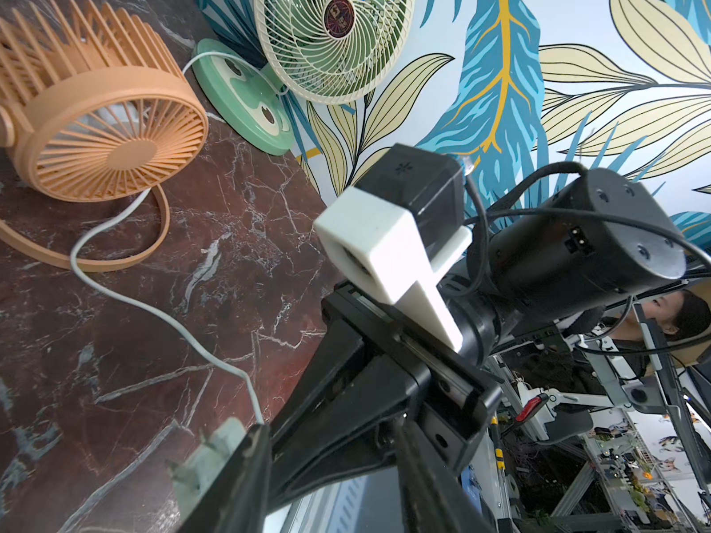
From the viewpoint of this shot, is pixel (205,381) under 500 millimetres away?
Yes
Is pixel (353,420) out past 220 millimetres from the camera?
No
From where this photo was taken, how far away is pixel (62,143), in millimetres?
169
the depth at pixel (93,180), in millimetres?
216
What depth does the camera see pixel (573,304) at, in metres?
0.159
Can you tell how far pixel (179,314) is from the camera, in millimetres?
276
